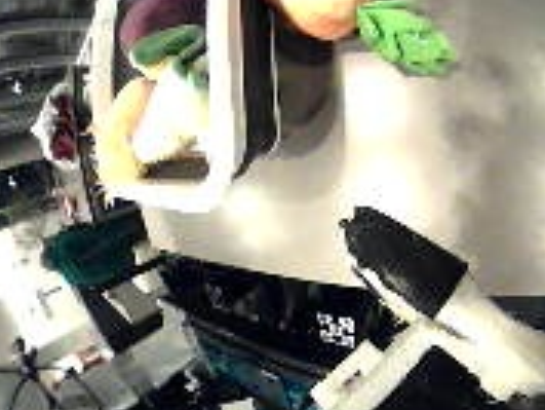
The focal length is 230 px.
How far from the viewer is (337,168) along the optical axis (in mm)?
228

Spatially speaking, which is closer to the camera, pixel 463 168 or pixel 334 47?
pixel 463 168

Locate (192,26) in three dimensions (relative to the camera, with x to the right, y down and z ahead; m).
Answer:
(-0.074, -0.153, 0.166)

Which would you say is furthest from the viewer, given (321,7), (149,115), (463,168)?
(149,115)

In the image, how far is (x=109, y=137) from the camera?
0.882 feet

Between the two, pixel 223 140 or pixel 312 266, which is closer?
pixel 223 140

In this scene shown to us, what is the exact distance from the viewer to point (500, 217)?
0.14 m

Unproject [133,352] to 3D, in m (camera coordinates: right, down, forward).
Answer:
(-0.282, 0.287, 0.376)

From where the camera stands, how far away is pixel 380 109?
186 millimetres

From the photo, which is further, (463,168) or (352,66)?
(352,66)

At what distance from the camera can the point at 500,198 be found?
138 millimetres

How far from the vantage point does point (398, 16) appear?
11.5 centimetres

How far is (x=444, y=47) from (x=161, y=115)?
0.25 metres

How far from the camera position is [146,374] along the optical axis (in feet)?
1.15

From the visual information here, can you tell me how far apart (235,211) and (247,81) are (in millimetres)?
208

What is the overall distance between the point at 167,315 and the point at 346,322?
412 millimetres

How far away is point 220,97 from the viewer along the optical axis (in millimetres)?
133

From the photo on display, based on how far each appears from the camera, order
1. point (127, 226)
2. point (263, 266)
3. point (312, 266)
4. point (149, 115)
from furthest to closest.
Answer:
1. point (127, 226)
2. point (263, 266)
3. point (312, 266)
4. point (149, 115)

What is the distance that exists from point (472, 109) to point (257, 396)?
0.53 meters

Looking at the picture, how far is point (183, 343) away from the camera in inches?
16.73

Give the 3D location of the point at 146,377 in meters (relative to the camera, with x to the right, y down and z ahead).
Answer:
(-0.250, 0.322, 0.348)

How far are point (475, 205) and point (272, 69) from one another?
0.22 m

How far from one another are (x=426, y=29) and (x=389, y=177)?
0.13 metres
